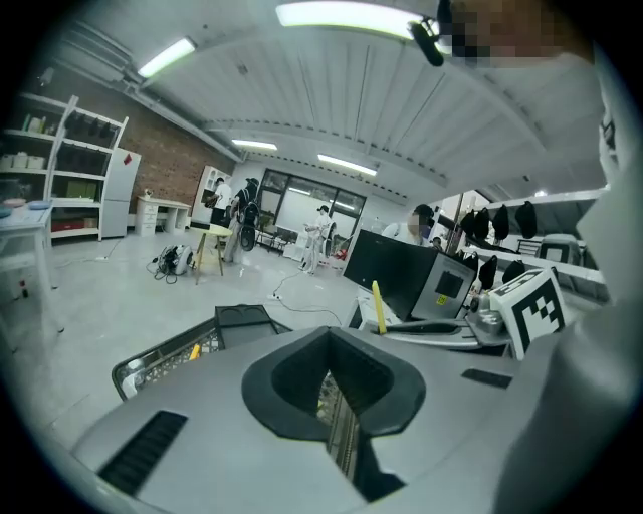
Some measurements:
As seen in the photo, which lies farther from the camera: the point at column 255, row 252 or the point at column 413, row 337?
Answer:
The point at column 255, row 252 is deeper.
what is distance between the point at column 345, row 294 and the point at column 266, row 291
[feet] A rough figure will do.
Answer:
That's roughly 5ft.
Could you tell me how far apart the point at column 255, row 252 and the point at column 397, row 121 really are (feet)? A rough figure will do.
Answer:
Roughly 13ft in a straight line.
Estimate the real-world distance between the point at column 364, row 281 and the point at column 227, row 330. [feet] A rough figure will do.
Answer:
About 3ft, straight-line.
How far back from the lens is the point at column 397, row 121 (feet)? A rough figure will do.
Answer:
Roughly 5ft.
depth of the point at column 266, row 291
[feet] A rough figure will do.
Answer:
Maybe 7ft.
